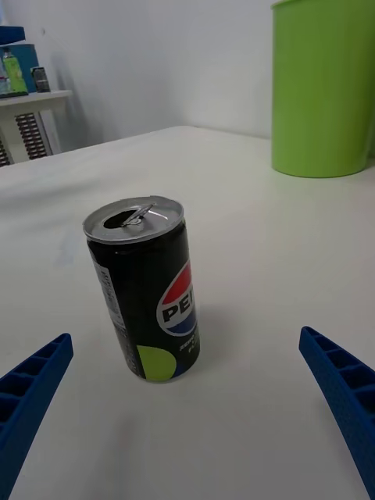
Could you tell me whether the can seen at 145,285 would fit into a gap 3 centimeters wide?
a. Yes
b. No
b
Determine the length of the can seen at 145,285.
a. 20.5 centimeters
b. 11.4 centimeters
b
